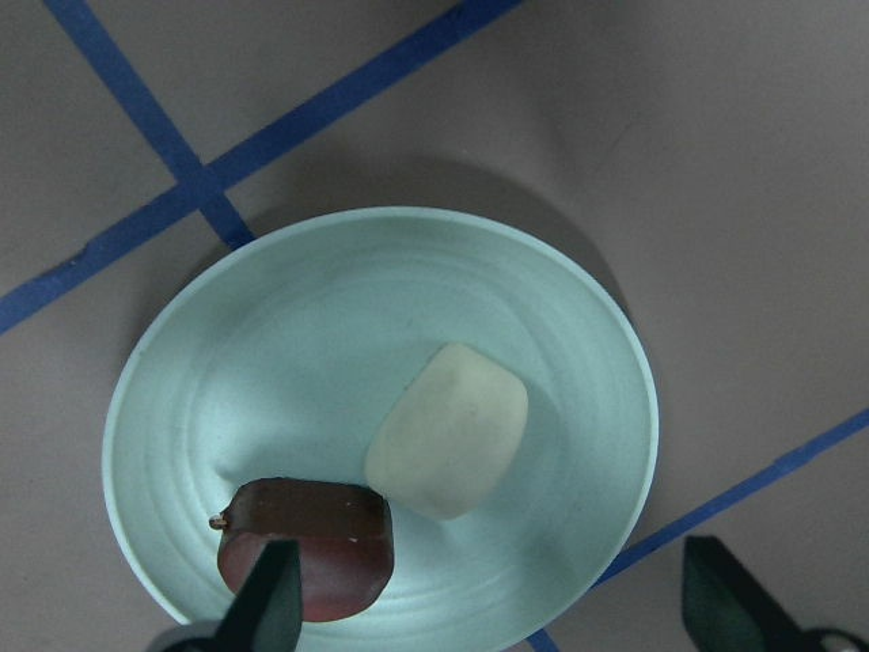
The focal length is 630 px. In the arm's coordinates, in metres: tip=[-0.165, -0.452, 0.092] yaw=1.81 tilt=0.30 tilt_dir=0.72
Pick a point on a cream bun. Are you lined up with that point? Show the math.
Cream bun: pixel (448, 432)
Going straight down, the gripper lands at: (440, 407)
Offset right in the picture ≈ 0.002 m
Offset up in the picture ≈ -0.008 m
Picture right, in the arm's axes = (cos(yaw), sin(yaw)) = (cos(1.81), sin(1.81)) = (-0.237, 0.972)
Picture up, in the arm's axes = (-sin(yaw), cos(yaw)) = (-0.972, -0.237)
Move = offset right · picture right + offset up · picture up = 0.002 · (-0.237, 0.972) + (-0.008) · (-0.972, -0.237) = (0.007, 0.004) m
Goal = tip + move = (-0.165, -0.452) + (0.007, 0.004) = (-0.158, -0.448) m
Distance to move = √(0.007² + 0.004²) = 0.008 m
Lined up (within 0.02 m)? 0.008 < 0.02, so yes
